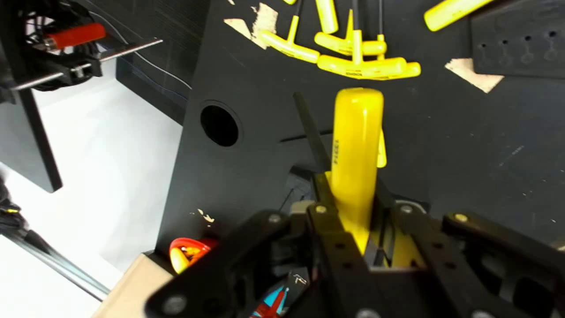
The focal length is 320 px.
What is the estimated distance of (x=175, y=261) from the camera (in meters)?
0.697

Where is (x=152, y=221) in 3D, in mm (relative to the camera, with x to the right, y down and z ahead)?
(-516, 239, 1264)

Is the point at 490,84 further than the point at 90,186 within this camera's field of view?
No

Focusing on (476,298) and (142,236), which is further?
(142,236)

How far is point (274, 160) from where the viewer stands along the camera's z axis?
0.507 metres

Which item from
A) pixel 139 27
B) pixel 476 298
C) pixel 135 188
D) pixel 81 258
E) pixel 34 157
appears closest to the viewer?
pixel 476 298

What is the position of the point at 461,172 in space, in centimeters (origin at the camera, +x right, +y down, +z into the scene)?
(20.8, 1.5, 38.3)

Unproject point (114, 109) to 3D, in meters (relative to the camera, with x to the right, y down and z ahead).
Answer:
(-0.801, -0.238, 1.525)

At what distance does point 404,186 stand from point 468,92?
0.464 feet

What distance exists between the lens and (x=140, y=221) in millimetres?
1236

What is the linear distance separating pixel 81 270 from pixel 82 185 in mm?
338

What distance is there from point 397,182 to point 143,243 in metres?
1.056

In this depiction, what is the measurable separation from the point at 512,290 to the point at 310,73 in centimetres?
33.7

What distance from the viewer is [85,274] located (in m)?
1.253

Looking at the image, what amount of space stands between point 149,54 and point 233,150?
4.259 ft

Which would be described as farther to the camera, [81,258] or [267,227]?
[81,258]

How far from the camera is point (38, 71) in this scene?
388 mm

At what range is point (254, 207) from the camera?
1.938 ft

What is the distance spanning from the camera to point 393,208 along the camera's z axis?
129mm

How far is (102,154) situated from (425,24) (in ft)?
4.448

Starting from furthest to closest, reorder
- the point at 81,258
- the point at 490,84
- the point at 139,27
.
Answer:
the point at 139,27 > the point at 81,258 > the point at 490,84

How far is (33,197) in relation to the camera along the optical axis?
1101mm

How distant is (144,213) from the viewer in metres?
1.262
